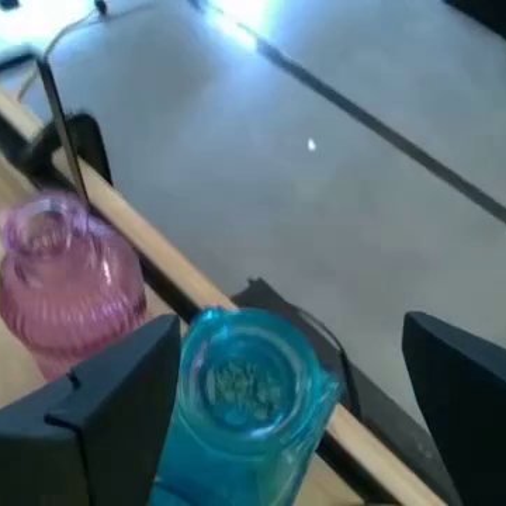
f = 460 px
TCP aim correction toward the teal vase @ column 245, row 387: Left: 1.4 centimetres, then down: 3.4 centimetres
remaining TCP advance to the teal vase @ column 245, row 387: 2.4 centimetres
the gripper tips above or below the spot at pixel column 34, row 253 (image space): Below
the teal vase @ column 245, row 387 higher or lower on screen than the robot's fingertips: Lower
